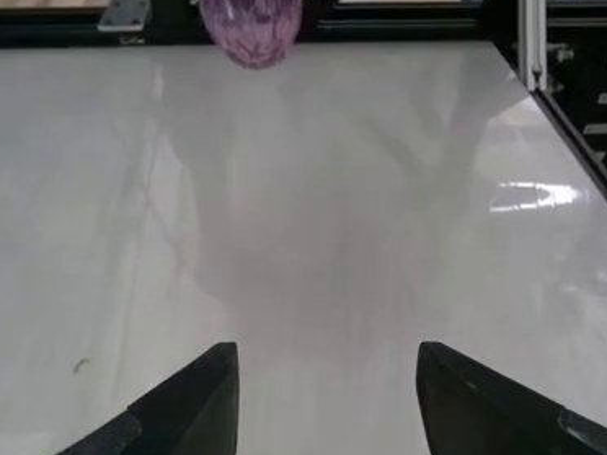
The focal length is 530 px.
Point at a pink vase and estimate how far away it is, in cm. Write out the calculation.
Location: (250, 5)
Edge pixels: (204, 23), (299, 23)
Apparent size = 299 - 204 = 95 px
Real size: about 5.5 cm
Depth = focal length * real size / apparent size = 530 * 5.5 / 95 = 30.7 cm
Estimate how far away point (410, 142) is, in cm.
45.9
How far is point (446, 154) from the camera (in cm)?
44.8
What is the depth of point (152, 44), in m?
0.58
